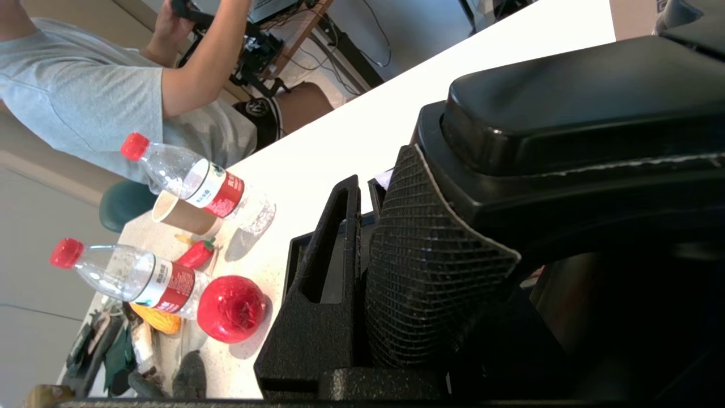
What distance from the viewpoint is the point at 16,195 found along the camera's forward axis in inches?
61.78

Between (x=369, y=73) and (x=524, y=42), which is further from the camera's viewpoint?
(x=369, y=73)

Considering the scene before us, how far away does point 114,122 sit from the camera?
78.2cm

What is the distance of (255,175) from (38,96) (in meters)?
0.50

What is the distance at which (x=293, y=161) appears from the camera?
0.60m

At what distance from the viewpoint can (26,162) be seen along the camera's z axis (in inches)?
64.78

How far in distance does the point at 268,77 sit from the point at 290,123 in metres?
0.23

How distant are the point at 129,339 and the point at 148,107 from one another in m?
0.48

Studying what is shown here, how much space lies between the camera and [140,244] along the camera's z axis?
82.5cm

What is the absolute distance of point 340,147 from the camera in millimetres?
530

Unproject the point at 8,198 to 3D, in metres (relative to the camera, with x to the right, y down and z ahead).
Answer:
(-1.500, -0.043, 1.543)

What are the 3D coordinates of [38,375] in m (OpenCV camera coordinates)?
(-1.281, 0.661, 1.440)

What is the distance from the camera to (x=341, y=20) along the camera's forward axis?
163.2 cm

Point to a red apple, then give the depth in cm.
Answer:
(230,309), 42.2 cm

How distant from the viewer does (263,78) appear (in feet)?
3.56

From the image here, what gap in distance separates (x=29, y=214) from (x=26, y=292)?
0.34 metres

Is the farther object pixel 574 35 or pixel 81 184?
pixel 81 184

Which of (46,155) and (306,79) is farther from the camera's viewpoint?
(46,155)
